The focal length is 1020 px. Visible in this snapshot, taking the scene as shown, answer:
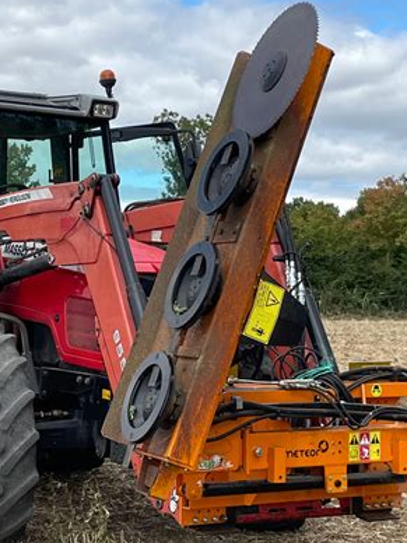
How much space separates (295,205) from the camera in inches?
2465

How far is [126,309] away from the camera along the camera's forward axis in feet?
15.7

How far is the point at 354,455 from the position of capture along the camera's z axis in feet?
14.7

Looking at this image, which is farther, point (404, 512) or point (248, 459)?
point (404, 512)

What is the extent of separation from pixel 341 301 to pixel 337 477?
31.7m

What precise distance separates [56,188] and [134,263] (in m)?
0.66

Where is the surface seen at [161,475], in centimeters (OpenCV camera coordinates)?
(-17, 83, 417)

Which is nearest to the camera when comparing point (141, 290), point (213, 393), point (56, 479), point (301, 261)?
point (213, 393)

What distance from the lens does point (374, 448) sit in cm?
453

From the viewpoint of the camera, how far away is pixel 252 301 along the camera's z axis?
160 inches

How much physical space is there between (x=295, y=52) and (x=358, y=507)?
2.16m

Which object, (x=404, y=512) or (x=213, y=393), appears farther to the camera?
(x=404, y=512)

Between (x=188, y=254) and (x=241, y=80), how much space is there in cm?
81

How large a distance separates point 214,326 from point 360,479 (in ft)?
3.71

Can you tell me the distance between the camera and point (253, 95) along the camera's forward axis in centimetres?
430

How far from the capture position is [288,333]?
5.40 m

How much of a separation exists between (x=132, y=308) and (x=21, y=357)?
74 cm

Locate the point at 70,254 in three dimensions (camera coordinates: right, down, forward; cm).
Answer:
(-68, -9, 526)

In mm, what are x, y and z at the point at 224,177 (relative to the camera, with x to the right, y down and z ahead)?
(88, -396, 4294)

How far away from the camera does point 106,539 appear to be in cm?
535

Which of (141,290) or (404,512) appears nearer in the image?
(141,290)

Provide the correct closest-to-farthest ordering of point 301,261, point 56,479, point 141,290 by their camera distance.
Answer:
point 141,290 → point 301,261 → point 56,479

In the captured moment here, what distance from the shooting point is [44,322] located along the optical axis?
5799mm
